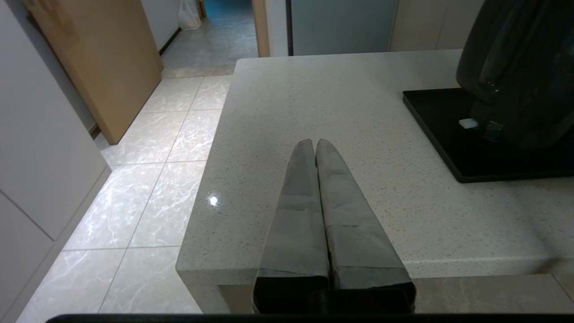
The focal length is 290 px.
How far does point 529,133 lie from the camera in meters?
0.401

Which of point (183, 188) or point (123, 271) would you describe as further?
point (183, 188)

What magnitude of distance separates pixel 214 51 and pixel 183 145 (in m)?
1.823

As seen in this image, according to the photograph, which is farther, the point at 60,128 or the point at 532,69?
the point at 60,128

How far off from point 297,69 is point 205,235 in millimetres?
507

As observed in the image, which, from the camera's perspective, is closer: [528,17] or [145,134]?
[528,17]

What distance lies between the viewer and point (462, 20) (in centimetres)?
177.8

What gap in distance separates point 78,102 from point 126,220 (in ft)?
2.852

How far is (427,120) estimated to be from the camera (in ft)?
1.683

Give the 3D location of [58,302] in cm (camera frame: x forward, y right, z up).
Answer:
(120.8, -95.7, -57.5)

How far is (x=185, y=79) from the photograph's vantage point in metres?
2.826

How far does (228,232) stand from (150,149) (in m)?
1.802

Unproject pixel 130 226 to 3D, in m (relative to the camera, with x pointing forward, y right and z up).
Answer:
(1.480, -0.803, -0.313)

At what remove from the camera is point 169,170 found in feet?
5.878

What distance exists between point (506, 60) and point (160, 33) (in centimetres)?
370.2

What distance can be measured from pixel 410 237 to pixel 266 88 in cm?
46.2

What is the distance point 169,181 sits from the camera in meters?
1.713

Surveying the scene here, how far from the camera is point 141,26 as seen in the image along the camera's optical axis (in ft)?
8.216

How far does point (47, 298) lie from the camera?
1226 mm

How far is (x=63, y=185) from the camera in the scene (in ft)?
4.737

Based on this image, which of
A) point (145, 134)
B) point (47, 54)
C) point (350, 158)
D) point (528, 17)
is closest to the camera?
point (528, 17)

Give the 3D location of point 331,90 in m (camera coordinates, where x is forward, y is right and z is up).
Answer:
(0.649, 0.097, 0.166)

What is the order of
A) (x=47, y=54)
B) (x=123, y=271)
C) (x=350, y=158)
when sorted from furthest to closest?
(x=47, y=54) → (x=123, y=271) → (x=350, y=158)
